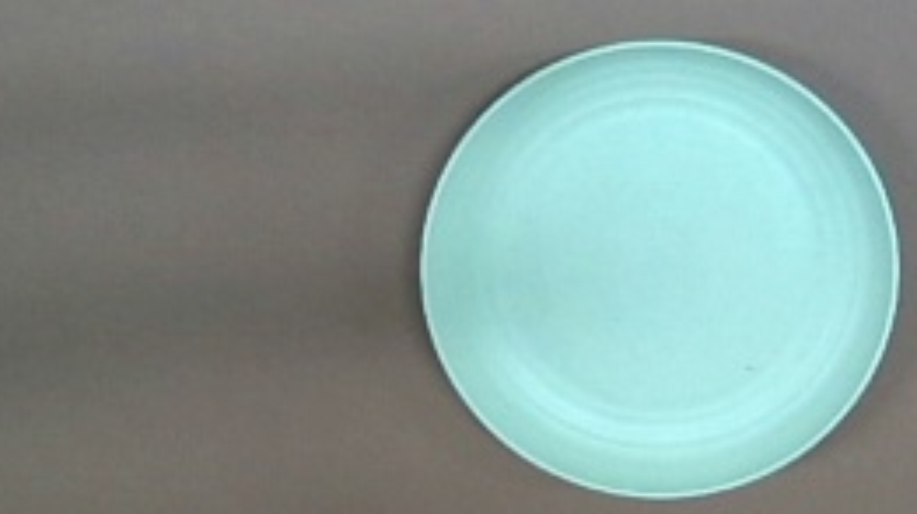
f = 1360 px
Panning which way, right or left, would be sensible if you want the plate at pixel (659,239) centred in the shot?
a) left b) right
b) right
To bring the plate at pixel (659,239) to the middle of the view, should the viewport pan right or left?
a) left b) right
b) right
